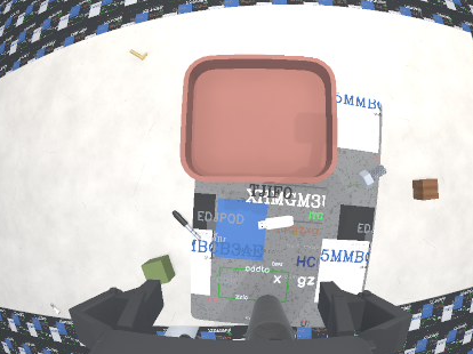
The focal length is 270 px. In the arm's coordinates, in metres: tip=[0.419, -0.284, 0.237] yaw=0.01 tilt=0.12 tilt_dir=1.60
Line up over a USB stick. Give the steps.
USB stick: at (275, 223)
Where the gripper would land: (250, 225)
Offset right in the image ≈ 0.038 m
Offset up in the image ≈ 0.005 m
Image right, in the arm's axes = (cos(yaw), sin(yaw)) = (cos(0.01), sin(0.01)) = (1.000, 0.010)
Image up, in the arm's axes = (-sin(yaw), cos(yaw)) = (-0.010, 1.000)
Move = offset right · image right + offset up · image up = 0.038 · (1.000, 0.010) + 0.005 · (-0.010, 1.000) = (0.038, 0.005) m
New position = tip + move = (0.419, -0.284) + (0.038, 0.005) = (0.457, -0.279) m
Length of the move = √(0.038² + 0.005²) = 0.038 m
Lined up before moving (within 0.02 m)? 0.038 ≥ 0.02, so no
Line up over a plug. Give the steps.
Plug: at (185, 224)
Where the gripper would land: (250, 225)
Offset right in the image ≈ -0.098 m
Offset up in the image ≈ 0.003 m
Image right, in the arm's axes = (cos(yaw), sin(yaw)) = (cos(0.01), sin(0.01)) = (1.000, 0.010)
Image up, in the arm's axes = (-sin(yaw), cos(yaw)) = (-0.010, 1.000)
Move = offset right · image right + offset up · image up = -0.098 · (1.000, 0.010) + 0.003 · (-0.010, 1.000) = (-0.098, 0.002) m
New position = tip + move = (0.419, -0.284) + (-0.098, 0.002) = (0.321, -0.282) m
Length of the move = √((-0.098)² + 0.002²) = 0.098 m
Lined up before moving (within 0.02 m)? 0.098 ≥ 0.02, so no
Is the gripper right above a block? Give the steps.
Block: at (159, 270)
Where the gripper would land: (250, 225)
Offset right in the image ≈ -0.137 m
Offset up in the image ≈ -0.063 m
Image right, in the arm's axes = (cos(yaw), sin(yaw)) = (cos(0.01), sin(0.01)) = (1.000, 0.010)
Image up, in the arm's axes = (-sin(yaw), cos(yaw)) = (-0.010, 1.000)
Move = offset right · image right + offset up · image up = -0.137 · (1.000, 0.010) + (-0.063) · (-0.010, 1.000) = (-0.136, -0.064) m
New position = tip + move = (0.419, -0.284) + (-0.136, -0.064) = (0.283, -0.348) m
Length of the move = √((-0.136)² + (-0.064)²) = 0.150 m
Lined up (within 0.02 m)? 0.150 ≥ 0.02, so no
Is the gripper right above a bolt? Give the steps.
Bolt: at (369, 177)
Where the gripper would land: (250, 225)
Offset right in the image ≈ 0.178 m
Offset up in the image ≈ 0.074 m
Image right, in the arm's axes = (cos(yaw), sin(yaw)) = (cos(0.01), sin(0.01)) = (1.000, 0.010)
Image up, in the arm's axes = (-sin(yaw), cos(yaw)) = (-0.010, 1.000)
Move = offset right · image right + offset up · image up = 0.178 · (1.000, 0.010) + 0.074 · (-0.010, 1.000) = (0.177, 0.076) m
New position = tip + move = (0.419, -0.284) + (0.177, 0.076) = (0.596, -0.208) m
Length of the move = √(0.177² + 0.076²) = 0.193 m
Lined up (within 0.02 m)? 0.193 ≥ 0.02, so no
